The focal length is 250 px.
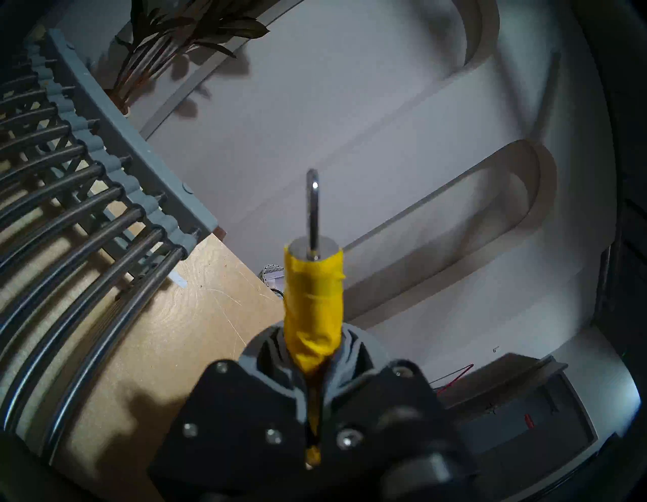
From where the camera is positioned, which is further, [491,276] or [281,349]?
[491,276]

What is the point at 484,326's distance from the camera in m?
2.12

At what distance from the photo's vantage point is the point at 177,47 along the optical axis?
976 millimetres

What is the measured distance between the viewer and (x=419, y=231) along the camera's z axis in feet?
5.92

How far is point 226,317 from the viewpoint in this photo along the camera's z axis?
0.26 m

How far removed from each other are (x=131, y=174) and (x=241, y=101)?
1455 millimetres

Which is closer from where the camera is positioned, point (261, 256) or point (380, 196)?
point (380, 196)

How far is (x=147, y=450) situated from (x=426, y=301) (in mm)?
2039

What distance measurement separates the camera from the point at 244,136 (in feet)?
4.68

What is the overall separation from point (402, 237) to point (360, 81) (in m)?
1.09

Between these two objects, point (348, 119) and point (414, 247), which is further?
point (414, 247)

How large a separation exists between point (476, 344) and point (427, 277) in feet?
4.43

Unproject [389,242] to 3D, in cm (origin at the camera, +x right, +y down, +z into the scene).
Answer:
(53.7, -5.0, 183.9)

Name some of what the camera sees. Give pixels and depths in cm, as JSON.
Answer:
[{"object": "knife", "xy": [312, 305], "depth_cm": 7.6}]

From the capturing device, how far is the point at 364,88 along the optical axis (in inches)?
51.98

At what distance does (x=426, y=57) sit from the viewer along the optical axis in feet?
4.05

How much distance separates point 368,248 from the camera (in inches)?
73.12

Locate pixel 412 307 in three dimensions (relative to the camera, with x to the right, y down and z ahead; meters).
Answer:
(0.751, 0.460, 1.914)
